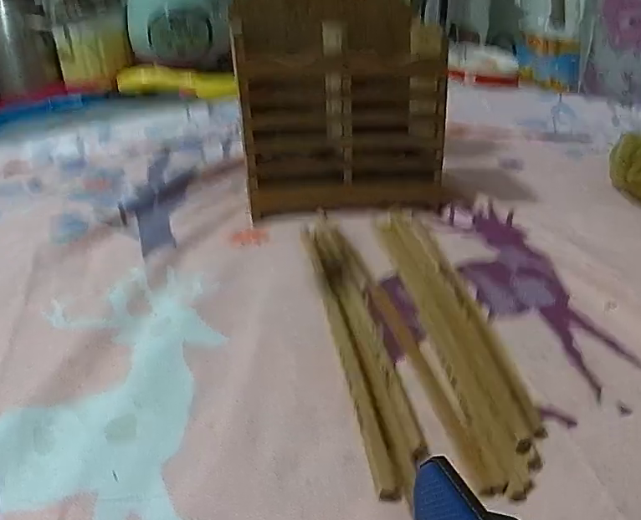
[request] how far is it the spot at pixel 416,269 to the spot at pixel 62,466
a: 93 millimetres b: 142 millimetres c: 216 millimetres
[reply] c: 216 millimetres
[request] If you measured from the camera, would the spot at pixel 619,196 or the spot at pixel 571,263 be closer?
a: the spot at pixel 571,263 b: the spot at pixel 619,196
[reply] a: the spot at pixel 571,263
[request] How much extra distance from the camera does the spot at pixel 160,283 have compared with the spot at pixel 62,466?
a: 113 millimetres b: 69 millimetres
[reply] a: 113 millimetres
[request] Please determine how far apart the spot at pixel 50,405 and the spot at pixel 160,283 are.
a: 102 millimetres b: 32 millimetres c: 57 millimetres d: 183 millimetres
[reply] a: 102 millimetres
